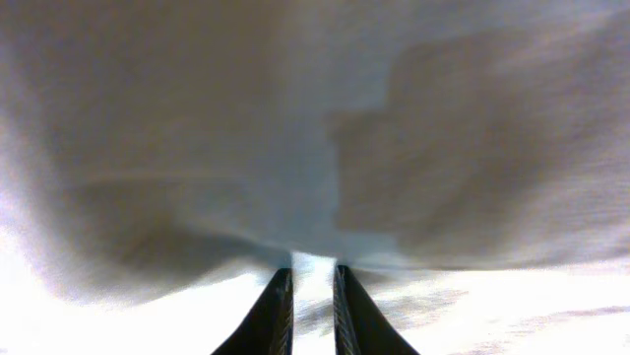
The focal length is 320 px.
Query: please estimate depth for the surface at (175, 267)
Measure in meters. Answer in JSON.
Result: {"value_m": 0.104}
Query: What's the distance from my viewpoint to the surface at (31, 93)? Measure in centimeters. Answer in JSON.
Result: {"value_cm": 7.8}
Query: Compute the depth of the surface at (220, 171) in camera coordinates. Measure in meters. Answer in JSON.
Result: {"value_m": 0.083}
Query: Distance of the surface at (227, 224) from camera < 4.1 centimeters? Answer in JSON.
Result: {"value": false}
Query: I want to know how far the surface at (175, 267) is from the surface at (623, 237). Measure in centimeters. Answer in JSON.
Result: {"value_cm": 12.6}
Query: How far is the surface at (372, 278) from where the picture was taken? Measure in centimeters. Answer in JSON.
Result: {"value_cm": 9.7}
